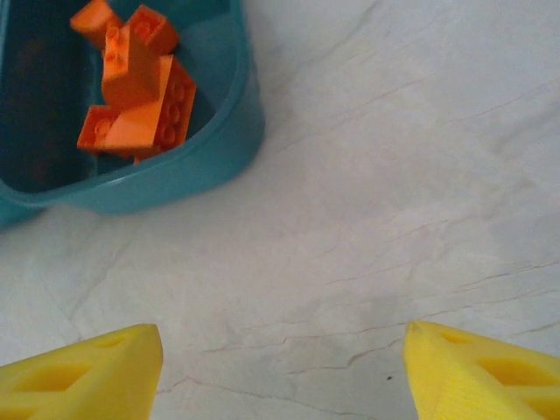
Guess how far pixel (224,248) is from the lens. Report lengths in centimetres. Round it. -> ~21 centimetres.
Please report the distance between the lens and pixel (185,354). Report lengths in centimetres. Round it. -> ~20 centimetres.
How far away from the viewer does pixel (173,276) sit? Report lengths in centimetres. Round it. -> ~21 centimetres.
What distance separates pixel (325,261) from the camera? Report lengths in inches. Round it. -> ~7 inches.
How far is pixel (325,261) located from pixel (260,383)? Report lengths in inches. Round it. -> ~3 inches.
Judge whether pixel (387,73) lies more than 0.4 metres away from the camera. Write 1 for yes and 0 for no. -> 0
